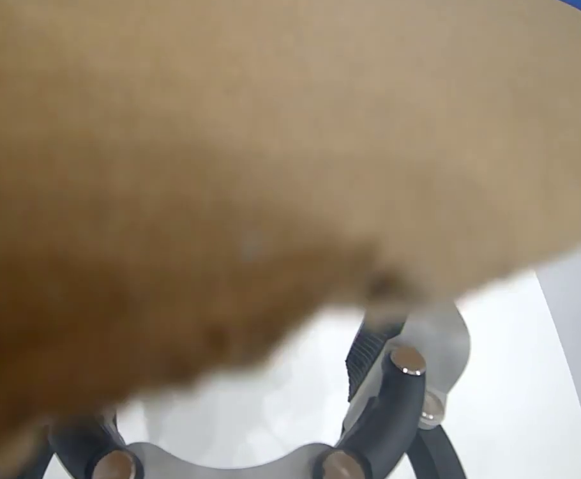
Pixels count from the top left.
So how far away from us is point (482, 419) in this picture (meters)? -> 0.268 m
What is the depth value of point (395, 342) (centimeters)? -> 8.2 cm
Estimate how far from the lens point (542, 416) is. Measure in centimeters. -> 28.9 cm
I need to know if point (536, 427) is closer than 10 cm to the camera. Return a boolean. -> False
